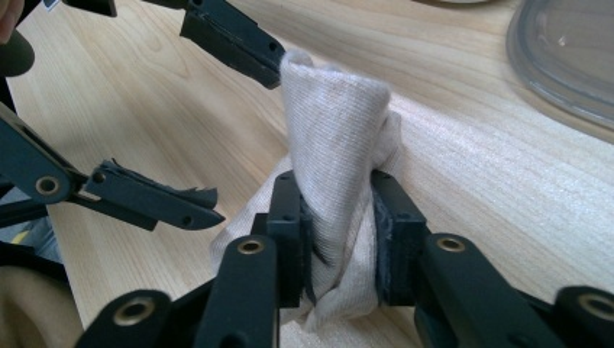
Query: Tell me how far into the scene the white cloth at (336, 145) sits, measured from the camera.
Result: around 7.0 centimeters
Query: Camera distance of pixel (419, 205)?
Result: around 11.1 centimeters
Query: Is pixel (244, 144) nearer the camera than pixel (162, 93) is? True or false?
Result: true
